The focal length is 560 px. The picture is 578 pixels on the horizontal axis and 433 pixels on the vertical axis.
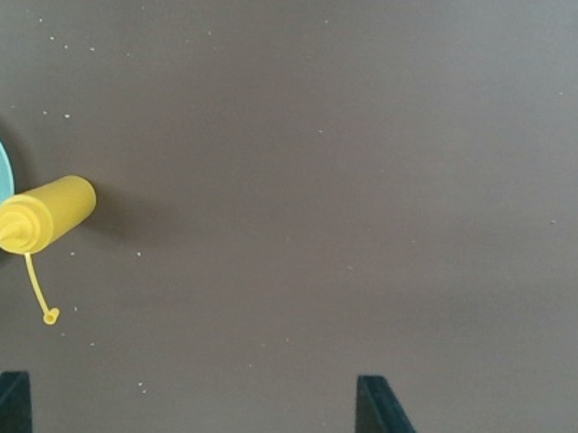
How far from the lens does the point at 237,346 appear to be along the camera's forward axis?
0.595m

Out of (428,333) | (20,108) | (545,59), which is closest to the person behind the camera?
(20,108)

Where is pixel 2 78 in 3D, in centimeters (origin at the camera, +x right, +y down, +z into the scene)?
(-28.4, -13.7, 51.7)

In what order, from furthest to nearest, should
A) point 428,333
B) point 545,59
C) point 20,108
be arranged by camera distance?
point 428,333, point 545,59, point 20,108

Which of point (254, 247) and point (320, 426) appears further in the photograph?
point (320, 426)

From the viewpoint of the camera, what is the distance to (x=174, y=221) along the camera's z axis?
22.08 inches

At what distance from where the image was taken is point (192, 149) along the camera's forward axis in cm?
54.7

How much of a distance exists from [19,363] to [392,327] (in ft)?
1.315

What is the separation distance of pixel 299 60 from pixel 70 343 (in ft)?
1.242

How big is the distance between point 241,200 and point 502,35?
0.989 ft

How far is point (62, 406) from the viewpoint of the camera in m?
0.594

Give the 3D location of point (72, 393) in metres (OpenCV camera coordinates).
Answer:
(-0.236, 0.192, 0.592)

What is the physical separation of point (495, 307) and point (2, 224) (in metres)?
0.487

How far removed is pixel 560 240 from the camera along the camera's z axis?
23.56 inches

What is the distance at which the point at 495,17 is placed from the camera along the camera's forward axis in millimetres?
546

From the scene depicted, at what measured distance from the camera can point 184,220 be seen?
56.1 cm

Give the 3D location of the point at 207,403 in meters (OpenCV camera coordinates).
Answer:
(-0.090, 0.202, 0.606)

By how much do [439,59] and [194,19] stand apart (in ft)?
0.795

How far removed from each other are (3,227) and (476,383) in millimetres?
502

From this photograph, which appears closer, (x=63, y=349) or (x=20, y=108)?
(x=20, y=108)

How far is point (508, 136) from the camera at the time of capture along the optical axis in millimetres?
571

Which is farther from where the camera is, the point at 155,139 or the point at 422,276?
the point at 422,276

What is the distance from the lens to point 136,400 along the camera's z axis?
0.599m
